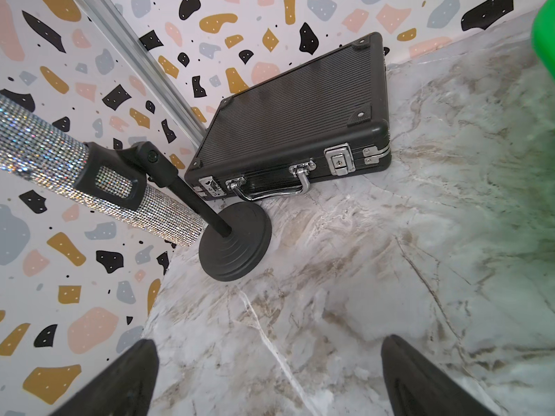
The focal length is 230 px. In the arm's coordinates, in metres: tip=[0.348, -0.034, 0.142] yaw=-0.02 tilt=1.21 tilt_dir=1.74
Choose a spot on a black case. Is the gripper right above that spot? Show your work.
Black case: pixel (319, 107)
Spot straight below the gripper: (340, 385)
Gap right in the image ≈ 0.041 m (measured parallel to the ground, though from here the point appears left of the landing spot)
Gap up in the image ≈ 0.266 m
Image right, in the arm's axes = (cos(yaw), sin(yaw)) = (cos(-0.02), sin(-0.02)) = (1.000, -0.020)
Image up, in the arm's axes = (-sin(yaw), cos(yaw)) = (0.020, 1.000)
Move = gap right * image right + gap up * image up = 0.041 * (1.000, -0.020) + 0.266 * (0.020, 1.000) = (0.046, 0.265) m
New position = tip + move = (0.348, -0.034) + (0.046, 0.265) = (0.394, 0.231) m
Length of the move = sqrt(0.046^2 + 0.265^2) = 0.269 m
Lined up (within 0.02 m)? 0.269 >= 0.02, so no
